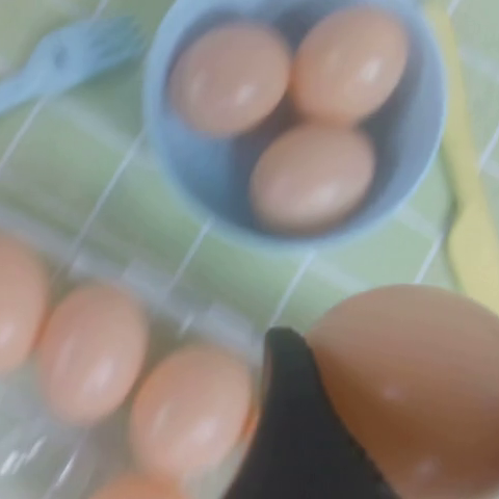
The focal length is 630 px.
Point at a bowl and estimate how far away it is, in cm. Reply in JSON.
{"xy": [210, 168], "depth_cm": 27.3}
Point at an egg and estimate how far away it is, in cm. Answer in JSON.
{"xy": [229, 80], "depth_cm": 25.9}
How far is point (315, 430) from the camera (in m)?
0.08
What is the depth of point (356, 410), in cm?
10.8
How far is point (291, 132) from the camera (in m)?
0.26
